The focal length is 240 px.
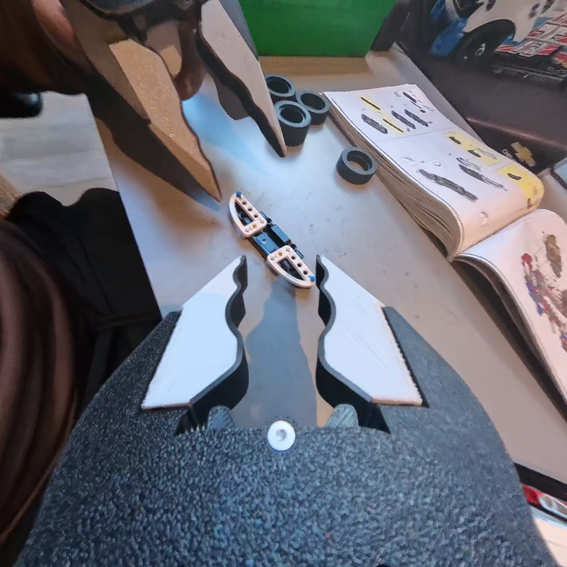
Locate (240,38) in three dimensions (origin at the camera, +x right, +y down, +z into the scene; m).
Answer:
(-0.030, -0.169, 0.165)

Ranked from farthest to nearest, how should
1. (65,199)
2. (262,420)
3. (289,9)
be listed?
(65,199) > (289,9) > (262,420)

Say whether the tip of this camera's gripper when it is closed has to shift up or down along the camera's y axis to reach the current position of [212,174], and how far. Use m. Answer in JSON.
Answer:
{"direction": "up", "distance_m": 0.067}

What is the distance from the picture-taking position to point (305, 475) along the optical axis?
0.046m

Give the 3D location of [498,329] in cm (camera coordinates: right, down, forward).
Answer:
(20.6, 4.4, 22.8)

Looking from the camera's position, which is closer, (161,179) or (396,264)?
(161,179)

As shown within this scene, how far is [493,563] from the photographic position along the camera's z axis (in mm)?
37

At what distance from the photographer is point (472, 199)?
245mm

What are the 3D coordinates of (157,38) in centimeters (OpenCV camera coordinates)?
(-8.5, -16.5, 16.1)

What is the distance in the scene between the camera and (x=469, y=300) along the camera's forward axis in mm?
235

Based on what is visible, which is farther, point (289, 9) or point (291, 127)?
point (289, 9)

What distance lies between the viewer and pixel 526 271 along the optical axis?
9.36 inches

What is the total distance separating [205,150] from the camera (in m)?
0.234

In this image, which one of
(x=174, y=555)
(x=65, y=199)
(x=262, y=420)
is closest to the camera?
(x=174, y=555)

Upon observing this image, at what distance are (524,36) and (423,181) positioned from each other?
0.868 feet

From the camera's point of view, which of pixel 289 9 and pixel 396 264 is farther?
pixel 289 9

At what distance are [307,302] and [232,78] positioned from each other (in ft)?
0.570

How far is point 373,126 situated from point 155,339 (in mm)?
334

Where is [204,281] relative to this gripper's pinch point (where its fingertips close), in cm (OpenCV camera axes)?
(-6.0, 1.2, 2.9)

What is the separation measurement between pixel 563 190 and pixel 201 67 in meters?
0.523

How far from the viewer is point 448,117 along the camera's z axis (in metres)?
0.371

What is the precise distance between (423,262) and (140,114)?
26.3cm

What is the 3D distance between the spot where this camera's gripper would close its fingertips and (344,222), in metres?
0.115

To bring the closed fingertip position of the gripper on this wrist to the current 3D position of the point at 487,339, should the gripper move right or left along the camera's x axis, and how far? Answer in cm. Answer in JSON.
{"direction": "right", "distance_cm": 19.0}

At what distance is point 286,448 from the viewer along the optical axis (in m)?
0.052

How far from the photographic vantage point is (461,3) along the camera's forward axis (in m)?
0.342

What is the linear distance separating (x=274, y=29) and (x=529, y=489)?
50.6 cm
